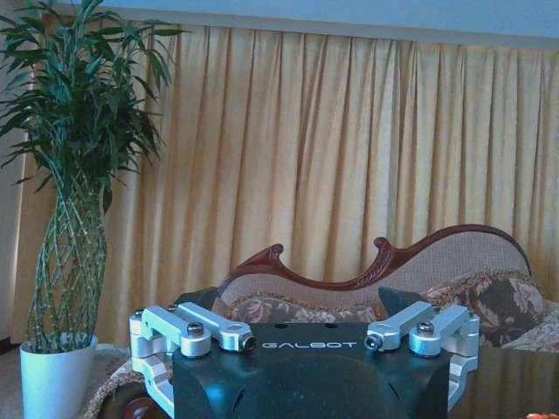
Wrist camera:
**Estimate the camera's range to pixel 433,28.
[1] 3.6 ft
[2] 7.0 ft**
[2]

**What's the camera depth reading for pixel 537,278?
[1] 7.9 ft
[2] 33.4 ft
[3] 12.7 ft
[4] 20.6 ft**
[1]

**Hey, which is nearer the camera, pixel 246,65 or pixel 32,326?
[1] pixel 32,326
[2] pixel 246,65**
[1]

**So how far away from us is pixel 299,103 in this picture?
[1] 13.6 ft
[2] 7.9 ft**
[2]

